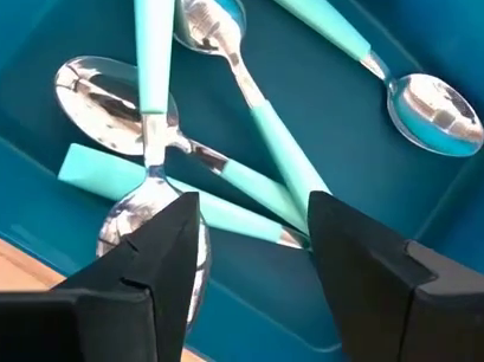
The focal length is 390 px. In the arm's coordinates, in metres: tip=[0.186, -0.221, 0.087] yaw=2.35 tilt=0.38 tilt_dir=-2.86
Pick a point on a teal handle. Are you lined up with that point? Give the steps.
Teal handle: at (98, 172)
Going straight down, the gripper lands at: (215, 178)
Offset right in the image ~ -0.054 m
Offset up in the image ~ 0.006 m
Image right, in the arm's axes = (cos(yaw), sin(yaw)) = (cos(2.35), sin(2.35)) = (-0.703, 0.711)
Image up, in the arm's axes = (-sin(yaw), cos(yaw)) = (-0.711, -0.703)
Move = offset right * image right + offset up * image up = -0.054 * (-0.703, 0.711) + 0.006 * (-0.711, -0.703) = (0.034, -0.043) m
Goal = tip + move = (0.186, -0.221) + (0.034, -0.043) = (0.220, -0.264) m
Distance to move = sqrt(0.034**2 + (-0.043)**2) = 0.055 m
Lined up (within 0.02 m)? 0.055 >= 0.02, so no
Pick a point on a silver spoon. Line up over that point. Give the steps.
Silver spoon: at (434, 118)
Going straight down, the gripper lands at: (215, 178)
Offset right in the image ~ 0.119 m
Offset up in the image ~ 0.032 m
Image right, in the arm's axes = (cos(yaw), sin(yaw)) = (cos(2.35), sin(2.35)) = (-0.703, 0.711)
Image up, in the arm's axes = (-sin(yaw), cos(yaw)) = (-0.711, -0.703)
Move = offset right * image right + offset up * image up = 0.119 * (-0.703, 0.711) + 0.032 * (-0.711, -0.703) = (-0.106, 0.062) m
Goal = tip + move = (0.186, -0.221) + (-0.106, 0.062) = (0.080, -0.159) m
Distance to move = sqrt((-0.106)**2 + 0.062**2) = 0.123 m
Already lined up (within 0.02 m)? 0.123 >= 0.02, so no
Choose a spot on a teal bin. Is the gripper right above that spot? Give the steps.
Teal bin: at (19, 6)
Going straight down, the gripper lands at: (215, 178)
Offset right in the image ~ -0.085 m
Offset up in the image ~ 0.075 m
Image right, in the arm's axes = (cos(yaw), sin(yaw)) = (cos(2.35), sin(2.35)) = (-0.703, 0.711)
Image up, in the arm's axes = (-sin(yaw), cos(yaw)) = (-0.711, -0.703)
Move = offset right * image right + offset up * image up = -0.085 * (-0.703, 0.711) + 0.075 * (-0.711, -0.703) = (0.006, -0.113) m
Goal = tip + move = (0.186, -0.221) + (0.006, -0.113) = (0.192, -0.334) m
Distance to move = sqrt(0.006**2 + (-0.113)**2) = 0.113 m
Lined up (within 0.02 m)? 0.113 >= 0.02, so no
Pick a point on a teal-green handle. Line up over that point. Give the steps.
Teal-green handle: at (153, 24)
Going straight down, the gripper lands at: (215, 178)
Offset right in the image ~ -0.030 m
Offset up in the image ~ 0.066 m
Image right, in the arm's axes = (cos(yaw), sin(yaw)) = (cos(2.35), sin(2.35)) = (-0.703, 0.711)
Image up, in the arm's axes = (-sin(yaw), cos(yaw)) = (-0.711, -0.703)
Move = offset right * image right + offset up * image up = -0.030 * (-0.703, 0.711) + 0.066 * (-0.711, -0.703) = (-0.026, -0.068) m
Goal = tip + move = (0.186, -0.221) + (-0.026, -0.068) = (0.160, -0.289) m
Distance to move = sqrt((-0.026)**2 + (-0.068)**2) = 0.073 m
Already lined up (within 0.02 m)? 0.073 >= 0.02, so no
